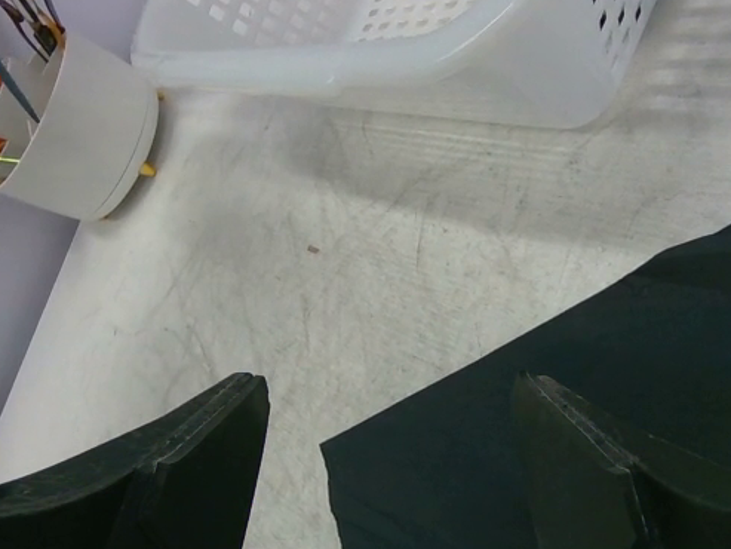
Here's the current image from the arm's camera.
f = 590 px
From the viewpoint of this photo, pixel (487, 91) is 194 mm away.
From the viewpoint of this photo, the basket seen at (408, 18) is 329 mm away.
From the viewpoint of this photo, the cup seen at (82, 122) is 465 mm away.
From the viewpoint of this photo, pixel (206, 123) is 477 mm away.
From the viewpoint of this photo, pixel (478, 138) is 271 mm away.
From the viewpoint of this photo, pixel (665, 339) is 184 mm away.
